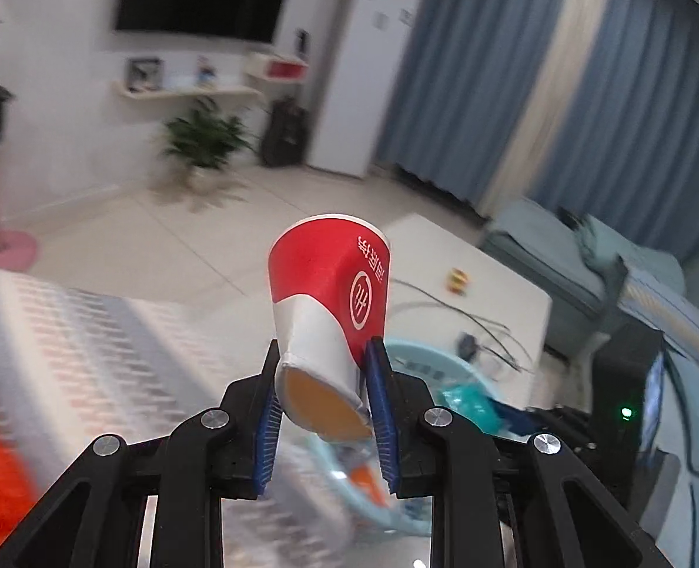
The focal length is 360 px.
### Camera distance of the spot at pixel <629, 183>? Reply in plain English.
Depth: 190cm.

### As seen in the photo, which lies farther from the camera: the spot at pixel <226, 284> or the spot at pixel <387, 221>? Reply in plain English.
That would be the spot at pixel <387, 221>.

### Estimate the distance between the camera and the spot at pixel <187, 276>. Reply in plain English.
Roughly 139cm from the viewpoint.

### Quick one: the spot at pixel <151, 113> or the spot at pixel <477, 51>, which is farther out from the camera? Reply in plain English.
That would be the spot at pixel <477, 51>.

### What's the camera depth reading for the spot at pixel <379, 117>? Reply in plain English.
The camera is 243cm from the spot at pixel <379, 117>.

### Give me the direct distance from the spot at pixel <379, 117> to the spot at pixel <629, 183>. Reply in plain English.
191cm or so.

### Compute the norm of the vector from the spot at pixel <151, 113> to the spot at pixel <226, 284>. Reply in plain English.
About 106cm.

